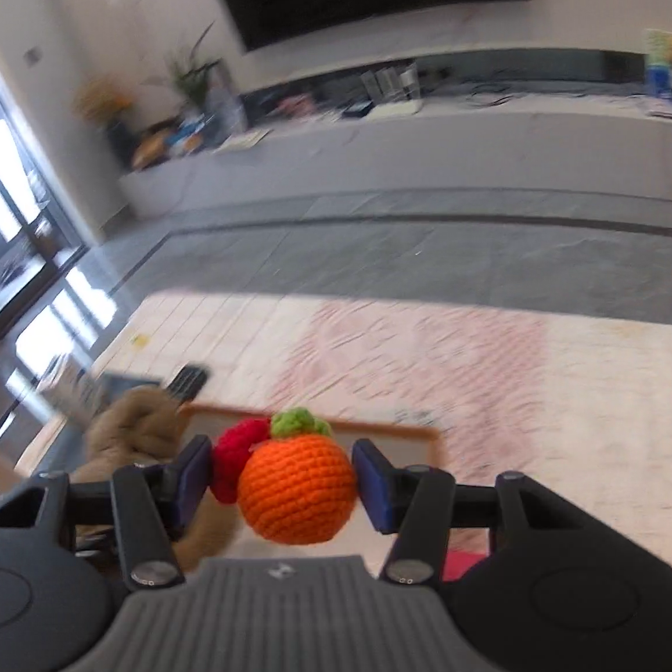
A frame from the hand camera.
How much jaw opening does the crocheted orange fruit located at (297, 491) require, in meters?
approx. 0.034 m
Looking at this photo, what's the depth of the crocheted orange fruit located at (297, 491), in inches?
approx. 4.4 in
